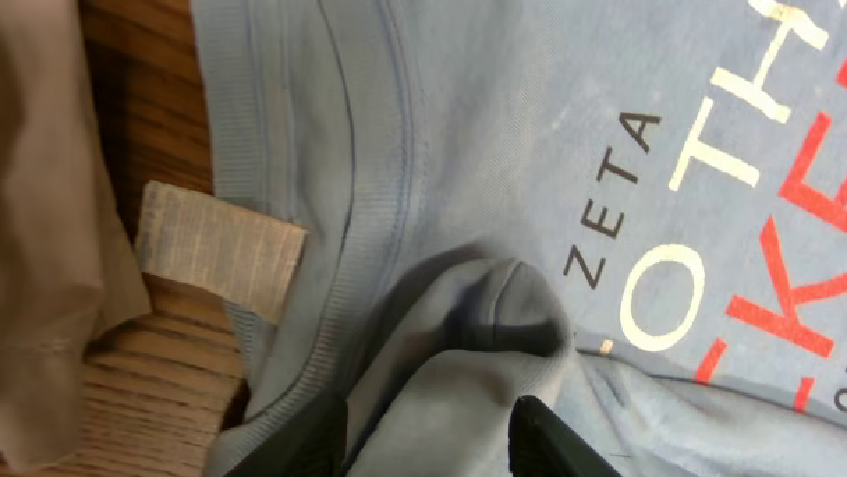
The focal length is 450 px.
left or right to line up w/ the cloth located at column 623, row 141?
[A] right
[B] left
A

side-to-side offset of the beige garment located at column 63, row 279 from fingertips
[A] left by 8.4 centimetres
[B] right by 8.4 centimetres
A

Compute the up-down displacement of the beige garment located at column 63, row 279 from the gripper's pointing axis in the gripper's own frame.
[A] down by 2.1 centimetres
[B] up by 2.1 centimetres
B

